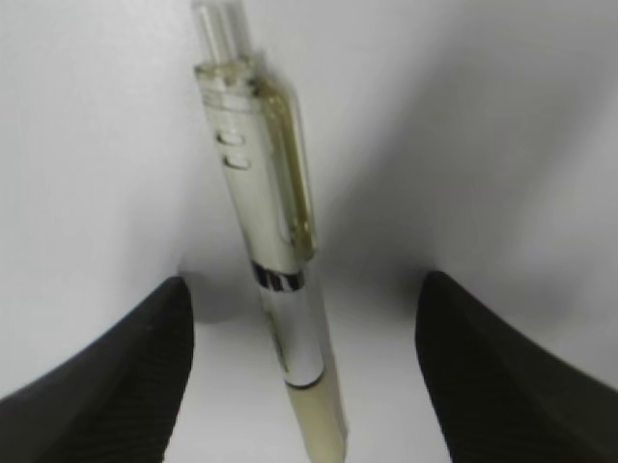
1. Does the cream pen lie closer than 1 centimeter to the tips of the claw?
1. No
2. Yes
1. No
